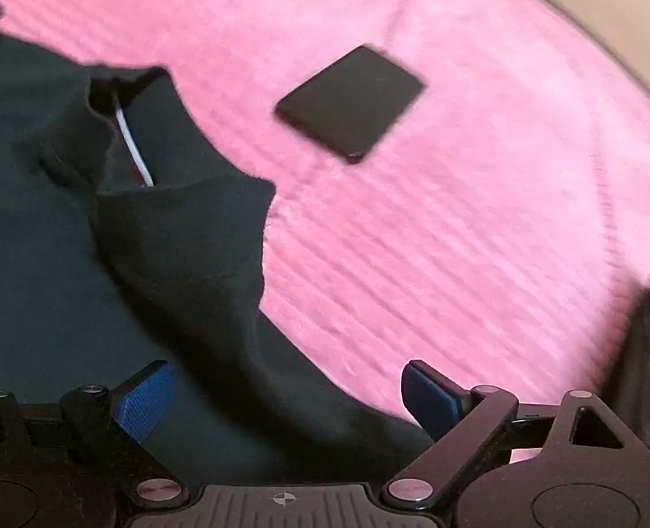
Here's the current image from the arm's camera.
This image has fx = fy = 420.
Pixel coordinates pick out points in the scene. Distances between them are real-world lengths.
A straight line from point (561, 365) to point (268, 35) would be 36.0 cm long.
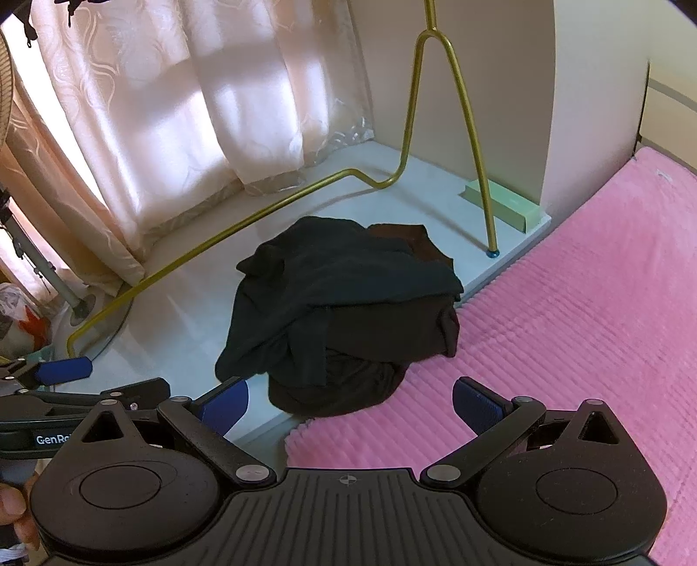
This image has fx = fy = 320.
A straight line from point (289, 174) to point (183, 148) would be 35.6 cm long.
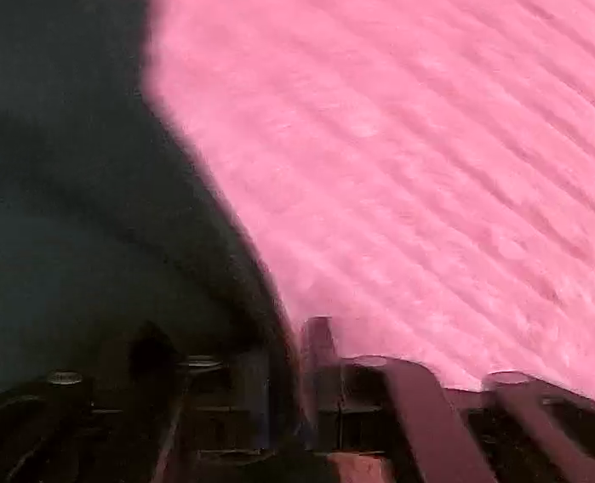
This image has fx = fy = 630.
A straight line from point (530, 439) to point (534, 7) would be 19.1 cm long.
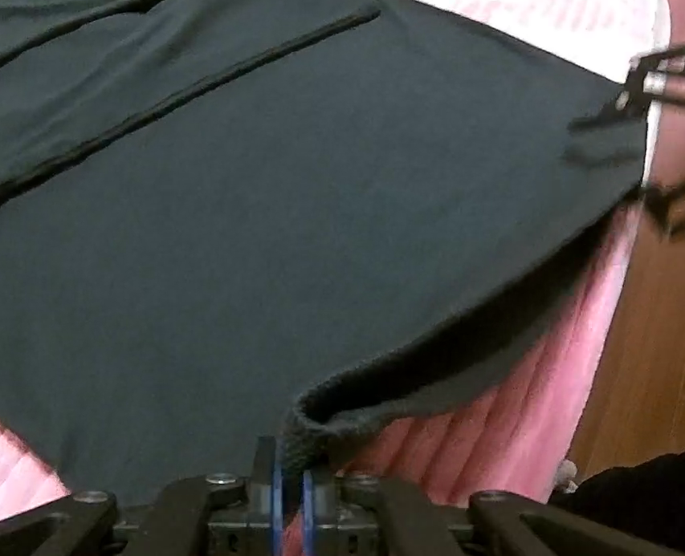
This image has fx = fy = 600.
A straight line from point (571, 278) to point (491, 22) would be 31.3 cm long.
